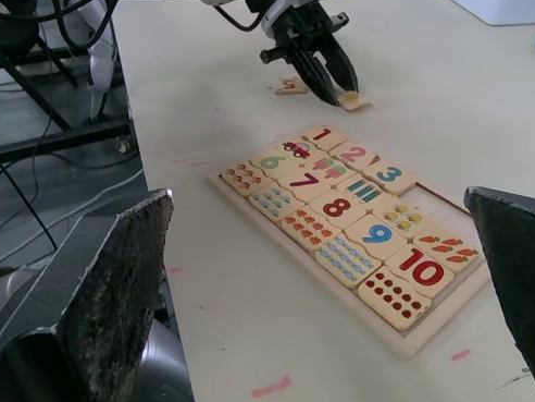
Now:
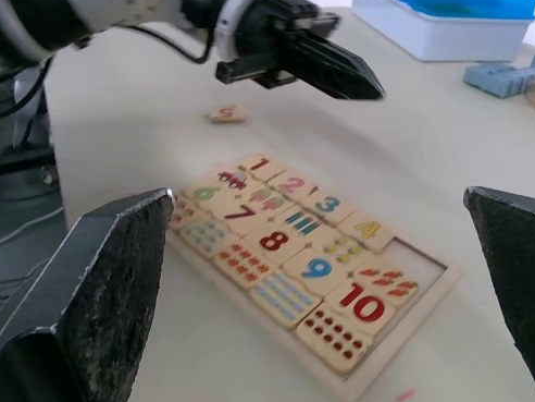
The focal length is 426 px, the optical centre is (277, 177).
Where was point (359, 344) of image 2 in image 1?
[417, 305]
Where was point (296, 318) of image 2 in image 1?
[357, 279]
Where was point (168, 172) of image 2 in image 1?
[235, 142]
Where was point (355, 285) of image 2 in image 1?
[414, 251]
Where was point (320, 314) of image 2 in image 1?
[380, 276]
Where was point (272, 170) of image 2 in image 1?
[334, 140]
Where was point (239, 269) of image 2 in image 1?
[304, 233]
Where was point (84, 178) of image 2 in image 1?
[161, 148]
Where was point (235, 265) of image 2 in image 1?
[300, 229]
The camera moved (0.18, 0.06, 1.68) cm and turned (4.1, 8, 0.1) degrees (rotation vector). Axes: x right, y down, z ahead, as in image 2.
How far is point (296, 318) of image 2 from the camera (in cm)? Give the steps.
Match in image 1: (357, 279)
Lens distortion: small
Without the rotation = (357, 279) rotated by (-4.1, -8, -0.1) degrees = (298, 310)
Parallax in y = 310 - 318 = -8 px, too small to triangulate
Depth by eye ~ 23.9 cm
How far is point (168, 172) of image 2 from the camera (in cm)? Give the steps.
Match in image 1: (235, 142)
Lens distortion: small
Without the rotation = (235, 142) rotated by (-4.1, -8, -0.1) degrees = (174, 172)
Parallax in x = 174 - 168 = 6 px, too small to triangulate
Depth by eye ~ 35.8 cm
